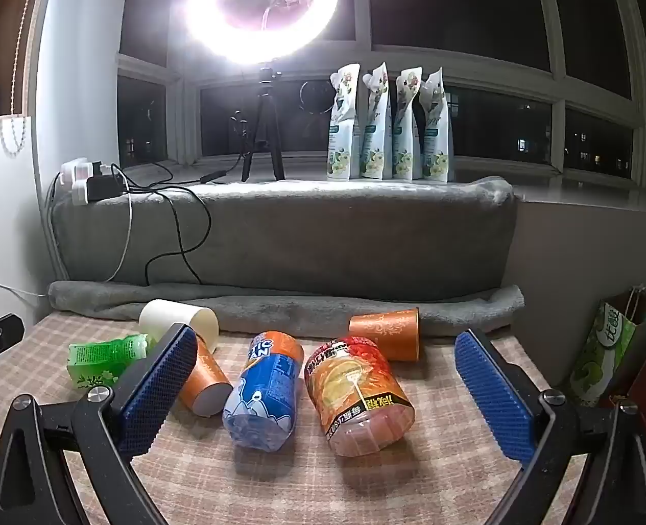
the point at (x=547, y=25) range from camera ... 82.6 cm
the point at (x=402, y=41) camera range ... 95.5 cm
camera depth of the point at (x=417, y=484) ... 21.6 cm
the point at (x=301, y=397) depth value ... 33.0 cm
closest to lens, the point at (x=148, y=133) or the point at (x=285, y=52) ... the point at (x=285, y=52)
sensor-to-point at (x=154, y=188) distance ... 46.4 cm
